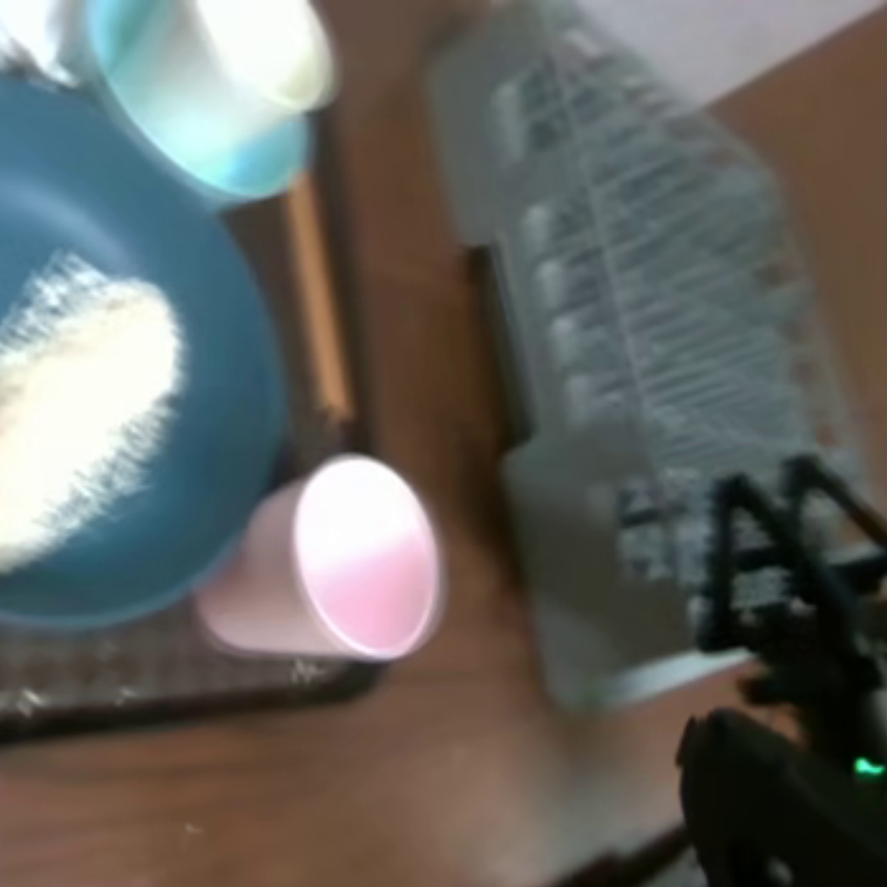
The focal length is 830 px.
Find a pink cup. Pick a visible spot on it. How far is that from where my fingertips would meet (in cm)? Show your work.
Where the fingertips would meet: pixel (325, 751), depth: about 9.5 cm
Pink cup: pixel (324, 588), depth: about 30.9 cm
Forward = object depth - fingertip depth = 30.9 - 9.5 = 21.4 cm
Right of the fingertips: about -0.3 cm
Down from the fingertips: about 1.5 cm
Distance = sqrt(forward^2 + right^2 + down^2) = sqrt(21.4^2 + (-0.3)^2 + 1.5^2) = 21.5 cm
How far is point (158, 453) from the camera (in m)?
0.356
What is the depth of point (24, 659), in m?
0.296
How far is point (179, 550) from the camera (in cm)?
31.8
